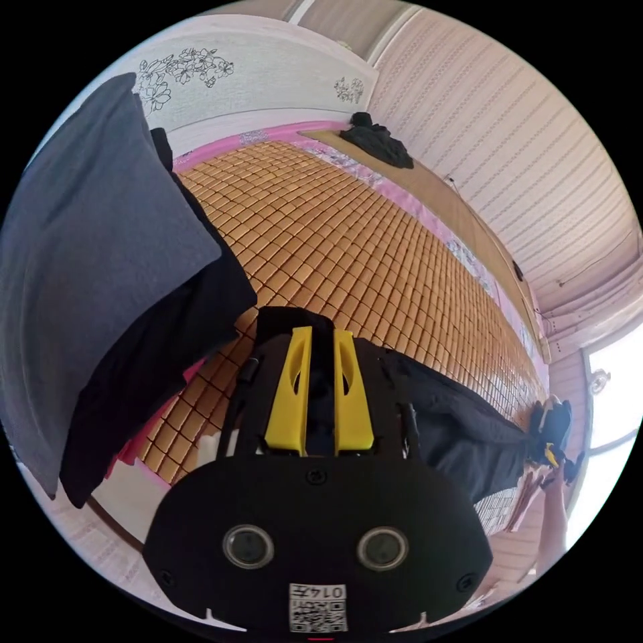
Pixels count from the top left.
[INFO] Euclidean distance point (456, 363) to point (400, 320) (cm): 23
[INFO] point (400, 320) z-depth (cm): 42
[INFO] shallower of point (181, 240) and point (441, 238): point (181, 240)
